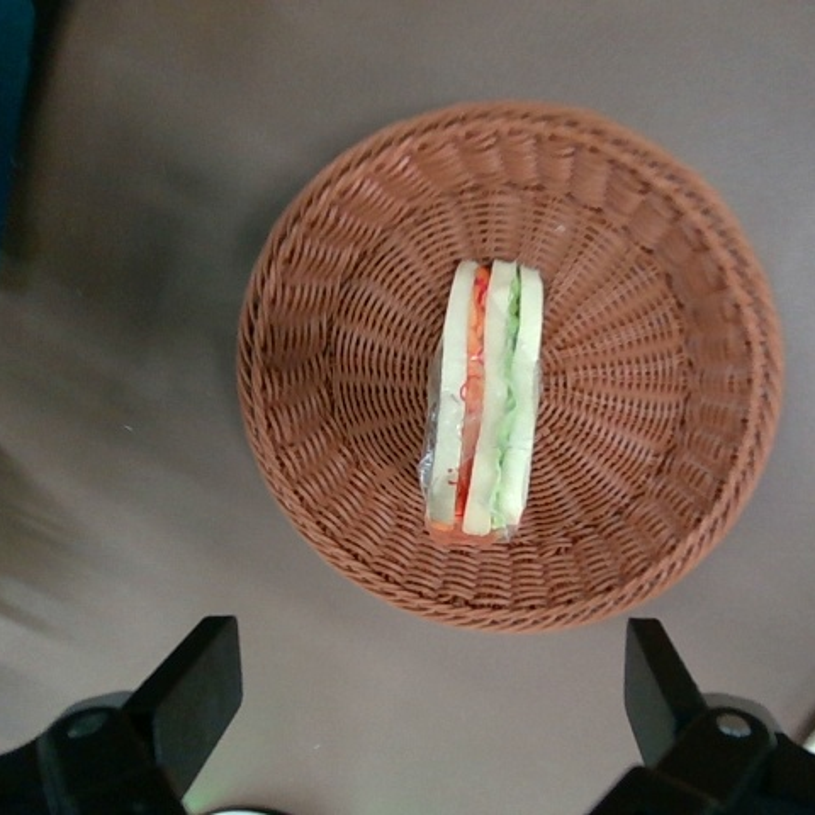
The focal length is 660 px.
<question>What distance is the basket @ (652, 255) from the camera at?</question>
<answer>14 inches</answer>
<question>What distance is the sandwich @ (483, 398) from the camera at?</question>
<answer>13 inches</answer>
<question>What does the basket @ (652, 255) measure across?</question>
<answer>12 inches</answer>
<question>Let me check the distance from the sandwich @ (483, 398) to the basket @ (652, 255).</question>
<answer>5 inches</answer>
